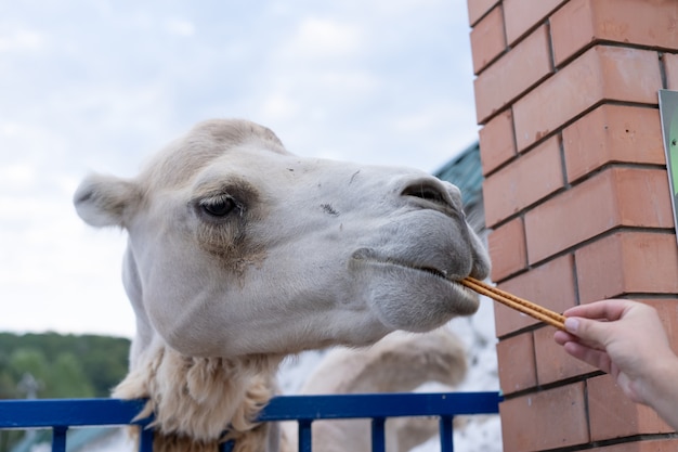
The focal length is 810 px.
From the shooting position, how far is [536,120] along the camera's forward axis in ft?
7.71

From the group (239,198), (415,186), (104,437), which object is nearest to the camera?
(415,186)

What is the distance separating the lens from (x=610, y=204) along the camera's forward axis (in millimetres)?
2012

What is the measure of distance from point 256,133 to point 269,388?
0.87 meters

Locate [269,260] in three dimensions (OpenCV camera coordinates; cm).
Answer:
(-20, 10, 226)

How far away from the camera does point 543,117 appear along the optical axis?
7.60 ft

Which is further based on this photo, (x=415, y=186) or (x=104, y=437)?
(x=104, y=437)

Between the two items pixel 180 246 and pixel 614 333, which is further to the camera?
pixel 180 246

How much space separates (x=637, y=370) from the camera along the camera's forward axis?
4.56 feet

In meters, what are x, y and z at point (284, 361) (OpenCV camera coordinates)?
(-0.16, 0.41, 2.43)

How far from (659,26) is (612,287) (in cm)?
74

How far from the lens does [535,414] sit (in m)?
2.29

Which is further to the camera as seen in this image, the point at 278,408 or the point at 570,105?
the point at 278,408

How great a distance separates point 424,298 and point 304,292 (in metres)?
0.40

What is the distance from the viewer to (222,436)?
2646 millimetres

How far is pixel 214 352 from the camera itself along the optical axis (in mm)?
2418

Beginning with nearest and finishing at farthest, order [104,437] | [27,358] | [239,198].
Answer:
[239,198] → [104,437] → [27,358]

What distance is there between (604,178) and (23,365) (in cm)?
5070

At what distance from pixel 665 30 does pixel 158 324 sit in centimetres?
169

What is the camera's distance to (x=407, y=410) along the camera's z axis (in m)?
2.56

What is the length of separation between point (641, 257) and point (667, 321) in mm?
164

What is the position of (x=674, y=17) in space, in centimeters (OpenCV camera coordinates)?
(91, -57, 220)

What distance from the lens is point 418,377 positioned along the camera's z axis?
4.52 m
